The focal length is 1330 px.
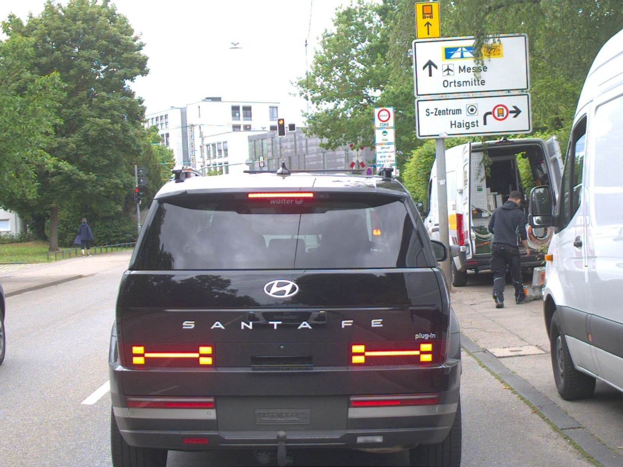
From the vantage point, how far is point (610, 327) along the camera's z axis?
8422 millimetres

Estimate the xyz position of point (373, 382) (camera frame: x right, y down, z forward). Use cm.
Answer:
(30, 71, 645)

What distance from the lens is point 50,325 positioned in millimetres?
19570

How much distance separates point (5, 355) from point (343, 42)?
1935 inches

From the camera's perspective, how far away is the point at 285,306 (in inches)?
261

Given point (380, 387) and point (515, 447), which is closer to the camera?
point (380, 387)

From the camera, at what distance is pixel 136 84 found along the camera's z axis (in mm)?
61173

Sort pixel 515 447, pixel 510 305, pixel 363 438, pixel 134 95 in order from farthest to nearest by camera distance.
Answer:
pixel 134 95, pixel 510 305, pixel 515 447, pixel 363 438

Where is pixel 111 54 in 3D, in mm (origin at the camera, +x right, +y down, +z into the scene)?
(-9123, -8108, 60822)

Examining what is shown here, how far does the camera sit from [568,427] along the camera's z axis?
9.13 m

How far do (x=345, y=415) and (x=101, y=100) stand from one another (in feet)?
183

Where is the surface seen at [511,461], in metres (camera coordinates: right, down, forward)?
(1.21, 1.37, 8.05)

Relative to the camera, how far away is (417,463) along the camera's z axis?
7217mm

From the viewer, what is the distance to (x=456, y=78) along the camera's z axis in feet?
76.4

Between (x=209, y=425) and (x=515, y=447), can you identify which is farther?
(x=515, y=447)

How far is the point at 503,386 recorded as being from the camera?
11586 millimetres

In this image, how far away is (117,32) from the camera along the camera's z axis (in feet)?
196

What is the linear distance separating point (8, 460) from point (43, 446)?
455 mm

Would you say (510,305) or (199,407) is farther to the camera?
(510,305)

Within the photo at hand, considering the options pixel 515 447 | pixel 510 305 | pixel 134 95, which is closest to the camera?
pixel 515 447

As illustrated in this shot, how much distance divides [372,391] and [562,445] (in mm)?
2572

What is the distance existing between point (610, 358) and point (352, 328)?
2.71 meters

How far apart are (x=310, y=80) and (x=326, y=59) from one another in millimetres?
1252
